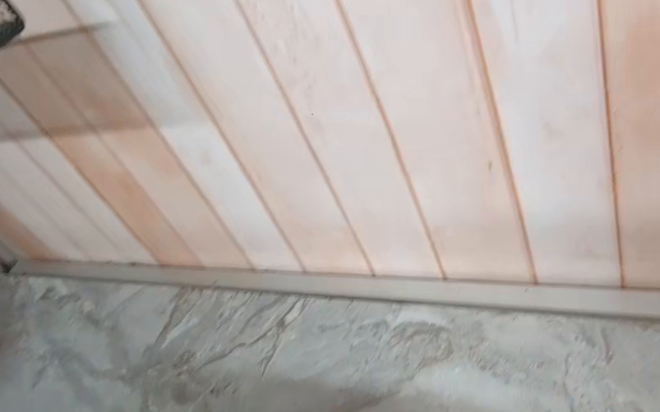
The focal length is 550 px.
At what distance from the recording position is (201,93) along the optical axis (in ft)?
1.500

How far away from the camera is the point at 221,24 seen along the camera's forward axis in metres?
0.401

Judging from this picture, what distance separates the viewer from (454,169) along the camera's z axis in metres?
0.388

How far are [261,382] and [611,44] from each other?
0.344m

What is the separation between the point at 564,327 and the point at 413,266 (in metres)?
0.154

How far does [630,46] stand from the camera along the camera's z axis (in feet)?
0.890

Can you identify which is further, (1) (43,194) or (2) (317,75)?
(1) (43,194)

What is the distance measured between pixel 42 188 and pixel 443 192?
0.476 metres

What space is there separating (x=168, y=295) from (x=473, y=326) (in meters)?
0.339

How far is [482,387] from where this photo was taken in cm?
35.3

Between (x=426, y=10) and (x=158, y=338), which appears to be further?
(x=158, y=338)

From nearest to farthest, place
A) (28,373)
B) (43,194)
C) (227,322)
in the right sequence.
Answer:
(227,322), (28,373), (43,194)

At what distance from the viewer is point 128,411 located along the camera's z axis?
508 mm

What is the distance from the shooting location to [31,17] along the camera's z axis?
0.483 metres

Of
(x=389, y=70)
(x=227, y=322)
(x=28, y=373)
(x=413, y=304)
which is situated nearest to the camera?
(x=389, y=70)

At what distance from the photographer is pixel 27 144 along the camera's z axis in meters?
0.623

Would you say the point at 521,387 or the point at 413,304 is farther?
the point at 413,304

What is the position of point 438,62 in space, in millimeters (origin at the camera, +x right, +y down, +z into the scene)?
(68, -80, 339)

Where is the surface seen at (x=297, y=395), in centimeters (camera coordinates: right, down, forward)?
(-2.3, 13.9, 42.8)

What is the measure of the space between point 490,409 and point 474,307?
3.26 inches

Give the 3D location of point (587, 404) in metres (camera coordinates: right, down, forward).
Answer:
(0.159, 0.115, 0.309)

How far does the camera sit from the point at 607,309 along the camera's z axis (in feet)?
1.166

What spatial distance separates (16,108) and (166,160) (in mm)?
157
